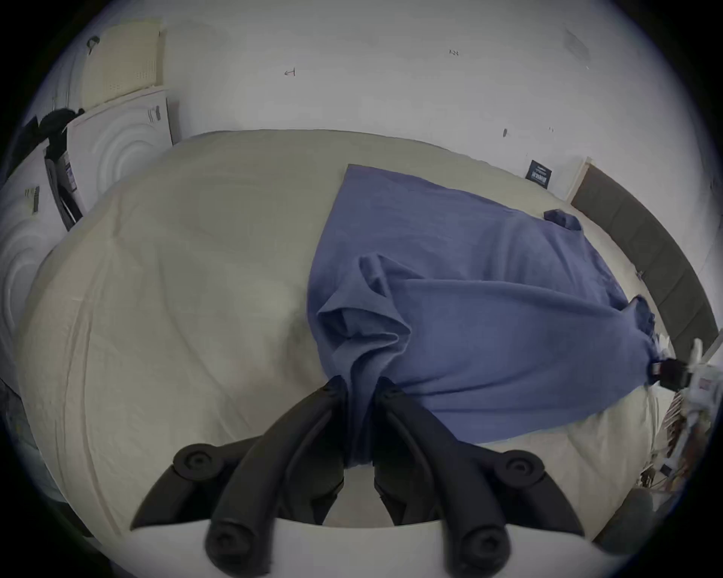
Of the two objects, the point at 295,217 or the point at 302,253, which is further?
the point at 295,217

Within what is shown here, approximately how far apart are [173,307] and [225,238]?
0.084 m

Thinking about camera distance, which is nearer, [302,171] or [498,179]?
[302,171]

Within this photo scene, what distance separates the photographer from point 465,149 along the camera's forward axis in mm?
768

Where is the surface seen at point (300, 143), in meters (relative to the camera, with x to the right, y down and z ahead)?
(-0.160, -0.381, 0.456)

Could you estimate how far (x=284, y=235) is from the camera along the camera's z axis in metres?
0.191

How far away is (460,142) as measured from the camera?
2.445 feet

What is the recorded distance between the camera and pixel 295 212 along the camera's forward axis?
0.218 metres

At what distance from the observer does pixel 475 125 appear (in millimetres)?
671

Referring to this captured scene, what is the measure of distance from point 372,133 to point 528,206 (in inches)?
26.39

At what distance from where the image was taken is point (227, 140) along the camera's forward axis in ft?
1.664

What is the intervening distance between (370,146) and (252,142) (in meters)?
0.340

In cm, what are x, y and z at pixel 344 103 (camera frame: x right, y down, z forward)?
(-7.0, -76.0, 65.2)

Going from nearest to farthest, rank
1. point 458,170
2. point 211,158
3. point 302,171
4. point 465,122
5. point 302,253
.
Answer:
point 302,253
point 302,171
point 211,158
point 458,170
point 465,122

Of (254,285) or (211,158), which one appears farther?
(211,158)

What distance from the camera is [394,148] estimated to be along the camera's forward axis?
0.537 m

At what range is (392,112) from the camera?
26.69 inches

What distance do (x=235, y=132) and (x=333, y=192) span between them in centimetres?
83.3

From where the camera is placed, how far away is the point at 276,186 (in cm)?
25.6

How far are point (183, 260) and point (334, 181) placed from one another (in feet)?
0.732

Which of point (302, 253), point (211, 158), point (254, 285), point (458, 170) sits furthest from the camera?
point (458, 170)

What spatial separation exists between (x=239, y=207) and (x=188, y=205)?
0.095 m

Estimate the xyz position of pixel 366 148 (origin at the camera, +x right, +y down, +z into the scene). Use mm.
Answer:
(11, -367, 476)
